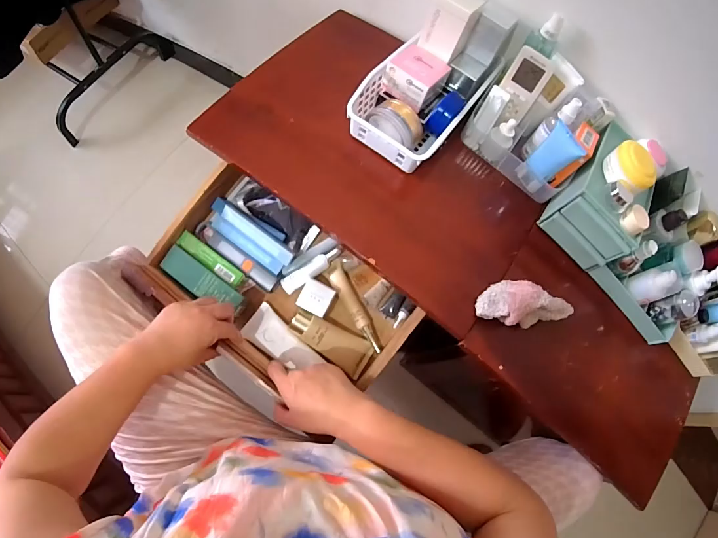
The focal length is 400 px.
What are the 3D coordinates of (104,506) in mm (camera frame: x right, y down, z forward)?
(-466, 439, 540)

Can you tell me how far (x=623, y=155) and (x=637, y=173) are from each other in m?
0.03

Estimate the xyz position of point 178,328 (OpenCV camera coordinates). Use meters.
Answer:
(-0.208, 0.067, 0.428)

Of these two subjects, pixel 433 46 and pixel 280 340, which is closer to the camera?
pixel 433 46

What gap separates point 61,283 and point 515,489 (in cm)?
62.5

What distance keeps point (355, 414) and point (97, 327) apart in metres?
0.34

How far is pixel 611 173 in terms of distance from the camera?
43.6cm

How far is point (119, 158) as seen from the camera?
1015 mm

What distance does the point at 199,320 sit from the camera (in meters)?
0.45

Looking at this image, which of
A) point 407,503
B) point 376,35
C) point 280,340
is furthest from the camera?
point 376,35

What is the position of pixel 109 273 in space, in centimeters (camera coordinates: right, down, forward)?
(-34.7, 0.0, 48.8)

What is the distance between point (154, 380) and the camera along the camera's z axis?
39.7cm

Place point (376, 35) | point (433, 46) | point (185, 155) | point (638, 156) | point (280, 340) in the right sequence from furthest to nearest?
point (185, 155), point (376, 35), point (280, 340), point (433, 46), point (638, 156)

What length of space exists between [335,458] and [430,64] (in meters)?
0.50

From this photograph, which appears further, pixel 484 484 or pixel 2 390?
pixel 2 390

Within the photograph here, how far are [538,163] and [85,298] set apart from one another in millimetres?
638

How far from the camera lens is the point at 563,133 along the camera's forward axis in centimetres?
44.8

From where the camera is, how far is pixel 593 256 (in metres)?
0.50

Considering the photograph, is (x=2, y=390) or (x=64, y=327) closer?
(x=64, y=327)

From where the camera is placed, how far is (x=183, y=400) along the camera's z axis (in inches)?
17.77

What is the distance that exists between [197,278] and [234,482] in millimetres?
336

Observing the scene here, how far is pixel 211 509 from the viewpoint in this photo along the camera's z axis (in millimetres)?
246

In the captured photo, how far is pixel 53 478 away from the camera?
11.10 inches
